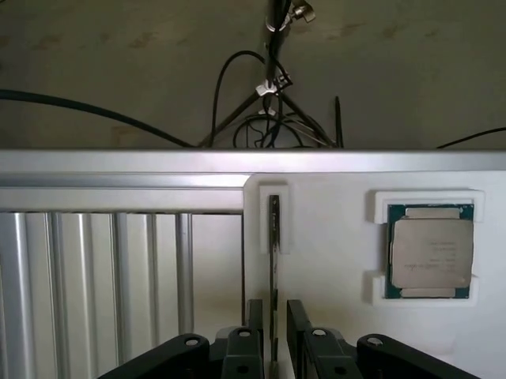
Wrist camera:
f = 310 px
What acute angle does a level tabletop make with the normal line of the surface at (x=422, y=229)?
Approximately 89 deg.

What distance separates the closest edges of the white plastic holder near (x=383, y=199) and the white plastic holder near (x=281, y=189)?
Approximately 5 cm.

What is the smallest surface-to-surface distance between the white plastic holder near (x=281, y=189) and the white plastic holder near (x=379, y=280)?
Approximately 5 cm.

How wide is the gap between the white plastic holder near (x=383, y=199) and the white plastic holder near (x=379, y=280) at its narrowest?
Approximately 3 cm.

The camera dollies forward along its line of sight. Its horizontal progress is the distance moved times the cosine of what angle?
Approximately 85 deg.

